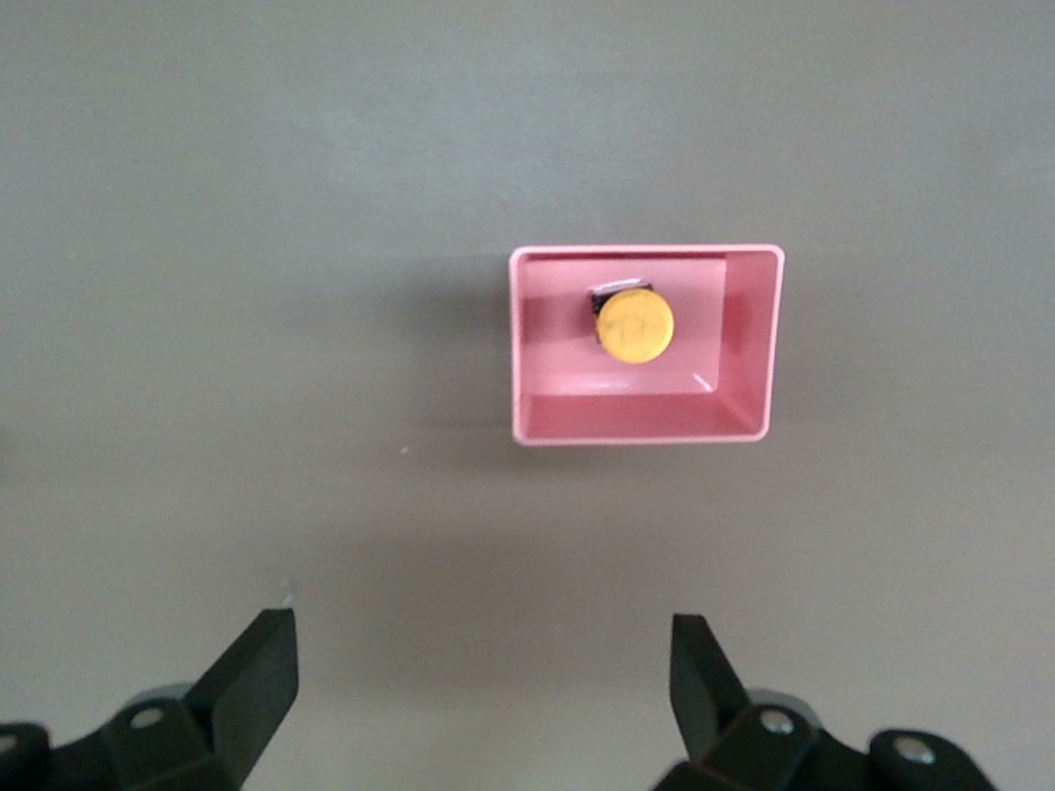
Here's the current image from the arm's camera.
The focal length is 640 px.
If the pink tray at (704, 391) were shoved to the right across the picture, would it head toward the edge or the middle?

The edge.

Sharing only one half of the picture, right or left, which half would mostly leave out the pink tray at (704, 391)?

Left.

